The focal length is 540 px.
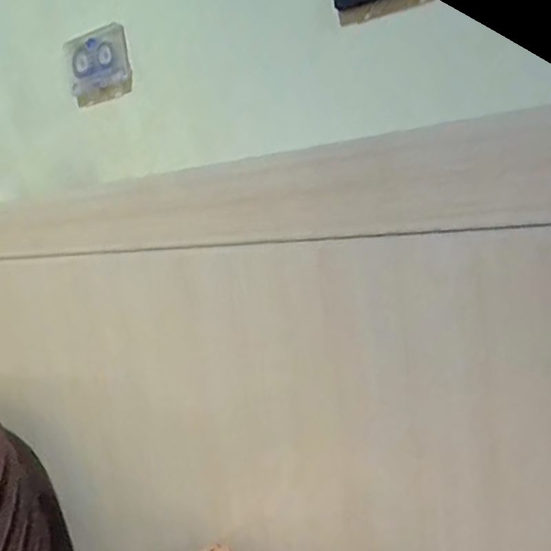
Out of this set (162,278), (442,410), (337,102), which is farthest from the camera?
(162,278)

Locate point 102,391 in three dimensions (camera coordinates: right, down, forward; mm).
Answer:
(-255, 171, 797)

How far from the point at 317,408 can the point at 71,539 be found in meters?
0.56

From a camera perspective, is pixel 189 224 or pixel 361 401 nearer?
pixel 361 401

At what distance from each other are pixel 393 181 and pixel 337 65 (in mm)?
129

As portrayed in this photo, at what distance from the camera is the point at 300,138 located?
0.67m

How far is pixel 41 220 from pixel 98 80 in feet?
0.84

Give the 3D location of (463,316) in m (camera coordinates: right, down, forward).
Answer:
(0.176, 0.038, 0.507)

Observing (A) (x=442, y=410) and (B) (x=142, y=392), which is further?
(B) (x=142, y=392)

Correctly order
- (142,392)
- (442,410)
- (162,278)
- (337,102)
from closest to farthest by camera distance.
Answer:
(442,410)
(337,102)
(162,278)
(142,392)

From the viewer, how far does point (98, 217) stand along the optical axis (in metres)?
0.77

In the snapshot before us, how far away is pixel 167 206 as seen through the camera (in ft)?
2.27

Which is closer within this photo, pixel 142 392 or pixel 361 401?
pixel 361 401

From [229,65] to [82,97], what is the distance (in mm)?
209

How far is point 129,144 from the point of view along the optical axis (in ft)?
2.25

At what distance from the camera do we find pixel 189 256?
2.088ft

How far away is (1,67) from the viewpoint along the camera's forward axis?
772mm

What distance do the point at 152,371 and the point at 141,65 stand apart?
0.39 m

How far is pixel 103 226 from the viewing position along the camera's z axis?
2.521 feet

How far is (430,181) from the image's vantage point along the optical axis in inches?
17.80

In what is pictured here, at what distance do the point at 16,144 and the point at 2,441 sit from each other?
44.3 cm

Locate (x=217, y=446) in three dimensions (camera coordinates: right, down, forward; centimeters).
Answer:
(-7.4, 21.8, 68.8)

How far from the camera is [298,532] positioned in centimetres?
64.5
